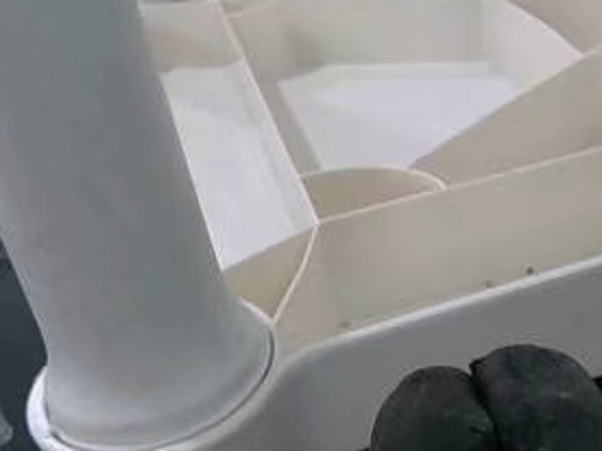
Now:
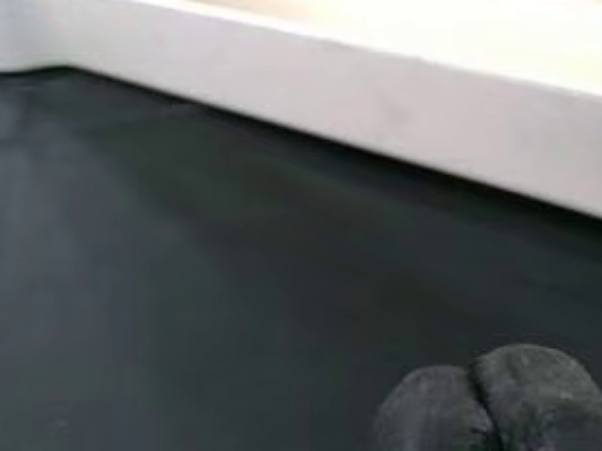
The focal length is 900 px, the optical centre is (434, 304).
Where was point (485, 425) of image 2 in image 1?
on the gripper
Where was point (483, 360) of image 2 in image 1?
on the gripper
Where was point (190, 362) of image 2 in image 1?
out of view
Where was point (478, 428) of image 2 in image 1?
on the gripper
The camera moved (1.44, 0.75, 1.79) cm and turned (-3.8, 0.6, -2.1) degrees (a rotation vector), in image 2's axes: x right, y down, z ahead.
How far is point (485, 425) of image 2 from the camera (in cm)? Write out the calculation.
Match in image 1: it moves with the camera, so can't triangulate
Estimated depth ≈ 7.8 cm
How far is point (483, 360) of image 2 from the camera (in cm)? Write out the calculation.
Match in image 1: it moves with the camera, so can't triangulate
Estimated depth ≈ 9.3 cm
